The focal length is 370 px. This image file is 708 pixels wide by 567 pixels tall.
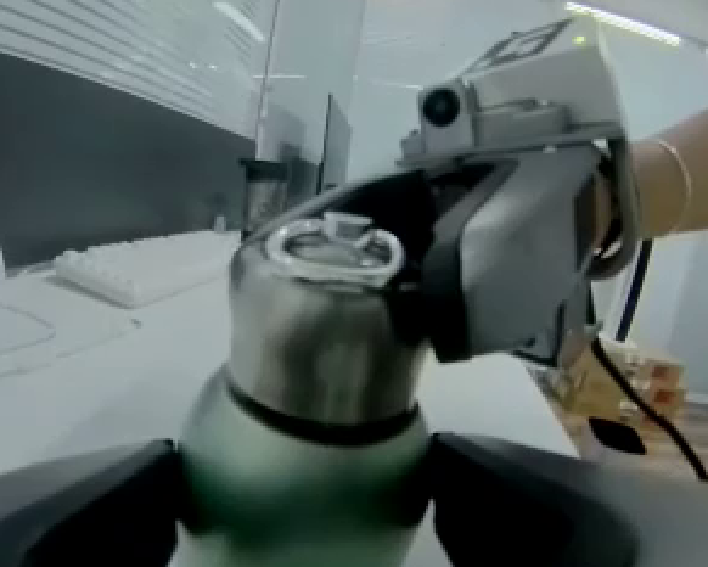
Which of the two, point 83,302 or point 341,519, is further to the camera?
point 83,302

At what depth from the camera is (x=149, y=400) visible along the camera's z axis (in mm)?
202

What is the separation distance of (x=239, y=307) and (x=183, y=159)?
60.9cm

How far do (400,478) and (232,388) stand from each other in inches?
1.91

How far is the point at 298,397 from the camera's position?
0.262ft

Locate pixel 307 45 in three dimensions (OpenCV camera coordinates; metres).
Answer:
(-0.137, -0.825, 1.117)

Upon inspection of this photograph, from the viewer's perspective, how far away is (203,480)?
0.08 metres

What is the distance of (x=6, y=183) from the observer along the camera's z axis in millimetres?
269

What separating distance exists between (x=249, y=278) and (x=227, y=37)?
82.3 centimetres

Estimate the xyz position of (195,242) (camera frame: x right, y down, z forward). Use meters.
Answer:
(-0.256, -0.067, 0.555)

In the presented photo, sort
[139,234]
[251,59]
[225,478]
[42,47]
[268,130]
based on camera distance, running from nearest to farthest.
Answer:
[225,478] < [42,47] < [139,234] < [251,59] < [268,130]

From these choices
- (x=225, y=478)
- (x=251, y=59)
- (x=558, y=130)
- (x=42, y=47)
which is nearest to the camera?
(x=225, y=478)

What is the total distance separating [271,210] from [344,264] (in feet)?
2.19

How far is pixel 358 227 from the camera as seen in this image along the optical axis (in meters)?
0.08

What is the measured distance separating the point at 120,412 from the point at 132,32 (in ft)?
1.80

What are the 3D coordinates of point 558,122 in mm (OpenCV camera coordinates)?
(80, -60, 128)

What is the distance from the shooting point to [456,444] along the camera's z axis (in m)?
0.10

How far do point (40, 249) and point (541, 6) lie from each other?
264.2 centimetres

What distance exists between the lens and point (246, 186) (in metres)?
0.69

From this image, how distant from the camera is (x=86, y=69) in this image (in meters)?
0.36

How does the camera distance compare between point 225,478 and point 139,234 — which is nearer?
point 225,478

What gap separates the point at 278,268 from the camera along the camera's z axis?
0.265ft

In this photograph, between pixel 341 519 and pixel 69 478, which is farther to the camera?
pixel 341 519
